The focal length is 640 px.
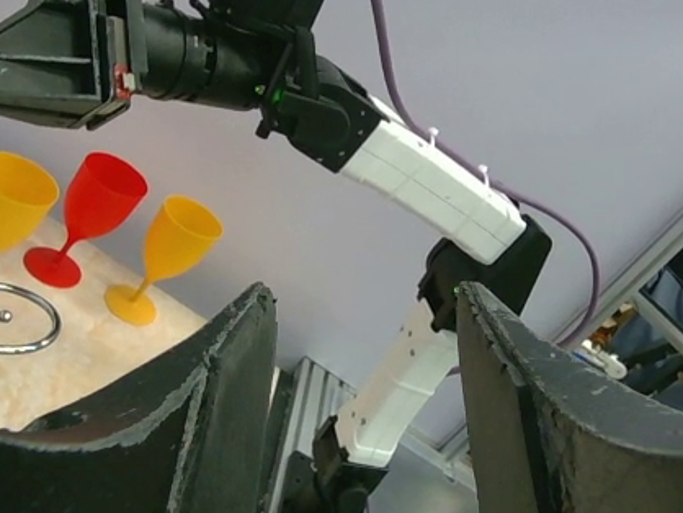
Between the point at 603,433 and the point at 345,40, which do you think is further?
the point at 345,40

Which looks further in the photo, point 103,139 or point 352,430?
point 103,139

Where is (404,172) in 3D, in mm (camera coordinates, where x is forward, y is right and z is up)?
(494, 49, 66)

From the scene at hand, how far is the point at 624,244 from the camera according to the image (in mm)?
933

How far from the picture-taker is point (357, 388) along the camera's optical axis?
109.0 cm

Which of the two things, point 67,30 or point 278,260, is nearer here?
point 67,30

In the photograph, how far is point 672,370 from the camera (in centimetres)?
145.2

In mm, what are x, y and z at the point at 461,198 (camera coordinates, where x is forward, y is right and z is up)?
(522, 99, 48)

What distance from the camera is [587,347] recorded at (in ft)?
4.96

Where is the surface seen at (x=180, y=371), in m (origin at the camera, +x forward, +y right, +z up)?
(0.094, -0.023, -0.016)

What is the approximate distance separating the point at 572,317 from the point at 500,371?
0.95 m

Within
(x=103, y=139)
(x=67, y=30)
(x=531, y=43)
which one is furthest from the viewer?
(x=103, y=139)

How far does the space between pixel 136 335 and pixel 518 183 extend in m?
0.56

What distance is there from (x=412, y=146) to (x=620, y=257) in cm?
59.0

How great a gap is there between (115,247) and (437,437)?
609 millimetres

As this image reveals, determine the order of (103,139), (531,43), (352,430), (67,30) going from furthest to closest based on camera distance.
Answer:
(103,139), (531,43), (352,430), (67,30)

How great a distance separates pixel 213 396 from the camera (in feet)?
0.30

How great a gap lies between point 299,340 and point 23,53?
0.77m

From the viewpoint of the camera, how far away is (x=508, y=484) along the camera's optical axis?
94mm

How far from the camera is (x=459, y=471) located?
109.4 centimetres

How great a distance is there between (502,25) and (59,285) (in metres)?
0.67

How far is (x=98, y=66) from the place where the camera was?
1.151 ft

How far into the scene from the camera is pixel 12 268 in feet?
2.62
